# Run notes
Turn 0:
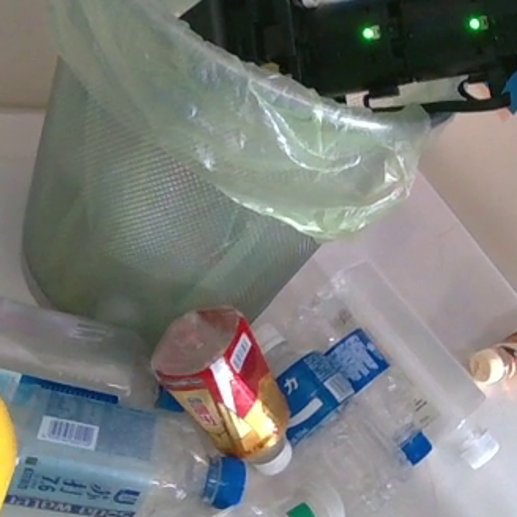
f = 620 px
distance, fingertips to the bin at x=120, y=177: 292 millimetres.
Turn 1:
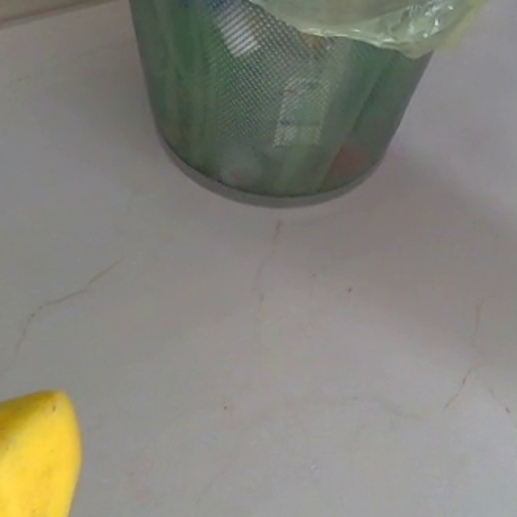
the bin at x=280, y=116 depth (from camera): 398 millimetres.
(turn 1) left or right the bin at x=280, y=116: Left.
